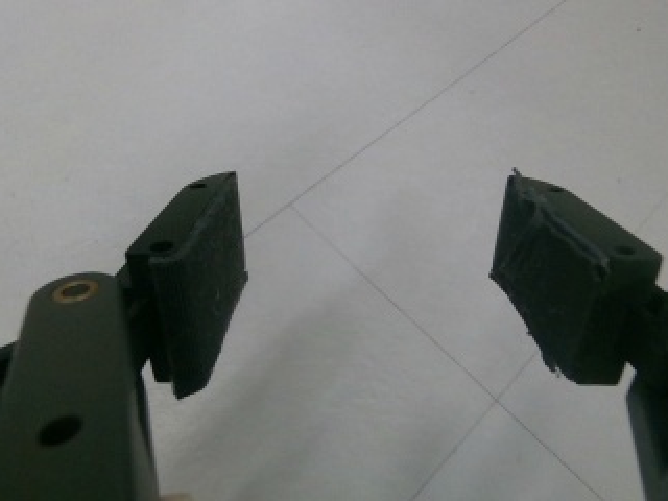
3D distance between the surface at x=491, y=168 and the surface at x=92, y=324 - 149mm
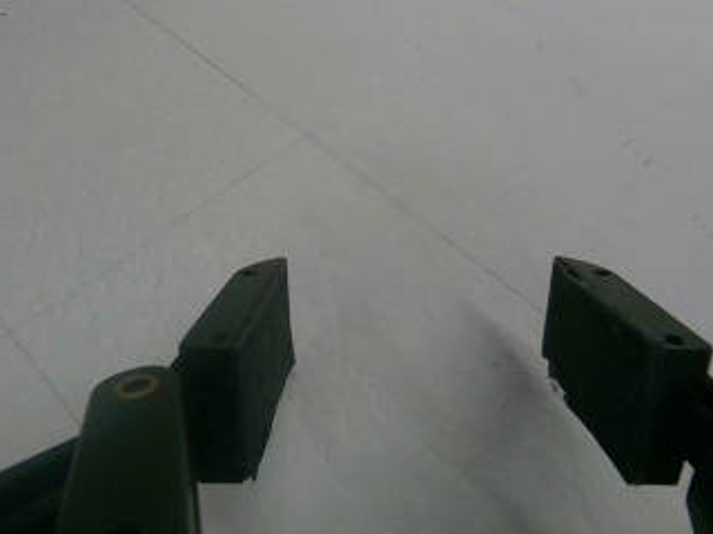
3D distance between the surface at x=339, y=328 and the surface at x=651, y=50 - 168mm
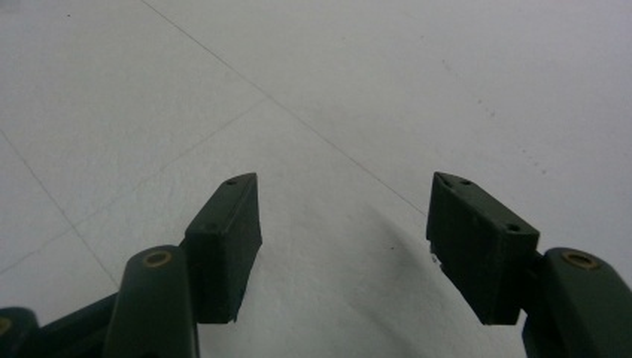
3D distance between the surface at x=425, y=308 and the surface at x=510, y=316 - 41mm
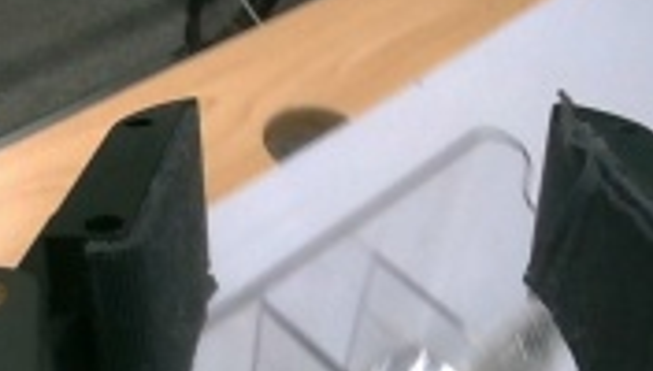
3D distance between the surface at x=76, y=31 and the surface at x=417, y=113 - 1206mm
